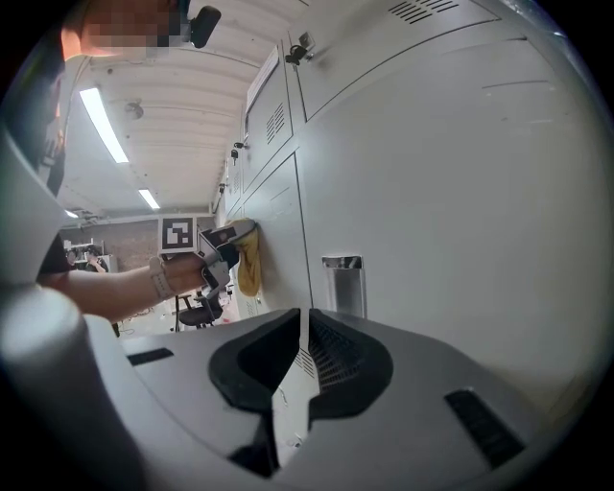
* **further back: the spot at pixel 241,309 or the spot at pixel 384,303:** The spot at pixel 241,309.
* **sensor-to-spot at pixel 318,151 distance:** 15 centimetres.
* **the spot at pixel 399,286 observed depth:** 9 centimetres.
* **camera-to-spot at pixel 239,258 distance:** 33 centimetres.
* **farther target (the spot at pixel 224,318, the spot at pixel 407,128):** The spot at pixel 224,318.
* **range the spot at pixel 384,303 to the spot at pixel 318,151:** 17 centimetres.
